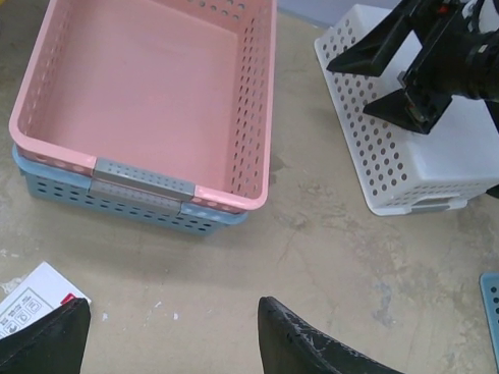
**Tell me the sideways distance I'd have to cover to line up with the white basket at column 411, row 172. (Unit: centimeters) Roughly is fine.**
Right by 27 cm

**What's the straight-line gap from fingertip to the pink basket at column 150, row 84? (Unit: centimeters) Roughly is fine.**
About 36 cm

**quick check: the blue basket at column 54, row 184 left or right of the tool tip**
Left

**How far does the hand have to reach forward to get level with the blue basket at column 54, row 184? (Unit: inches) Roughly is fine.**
About 7 in

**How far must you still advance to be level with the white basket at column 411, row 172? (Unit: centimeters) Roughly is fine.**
About 30 cm

